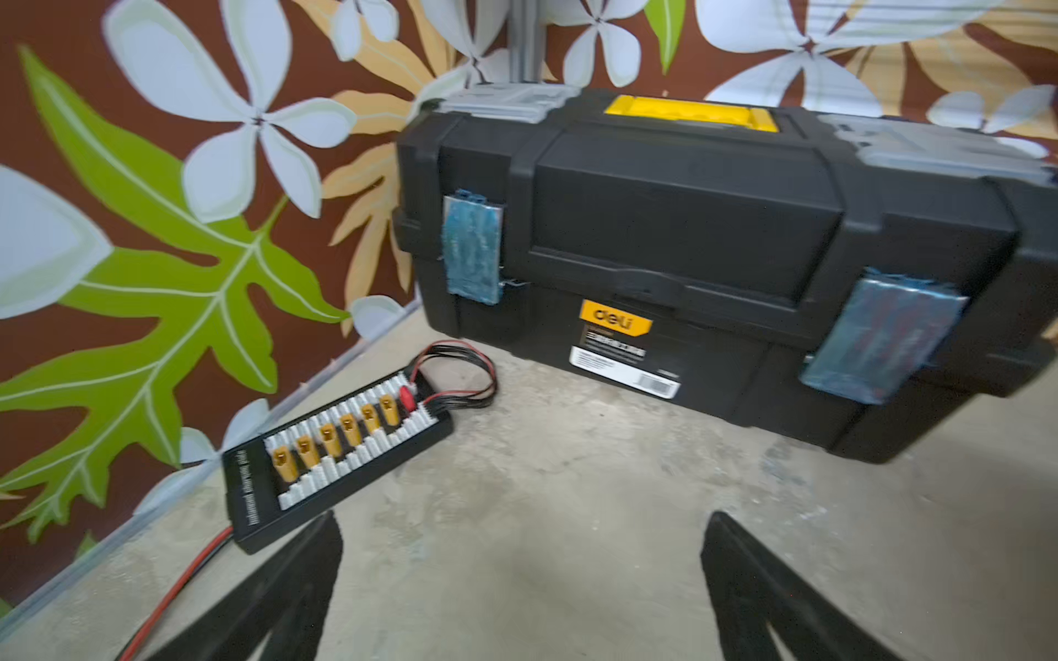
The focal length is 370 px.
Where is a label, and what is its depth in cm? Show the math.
Location: (589, 361)
Opposite edges: (570, 355), (676, 392)
Size in the image = sqrt((676 - 570)^2 + (392 - 355)^2) = 112 px
True size: about 8.7 cm
Distance from the camera = focal length * true size / size in the image = 370 * 8.7 / 112 = 28.7 cm
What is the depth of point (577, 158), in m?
0.226
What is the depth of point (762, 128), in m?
0.256
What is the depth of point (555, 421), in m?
0.291
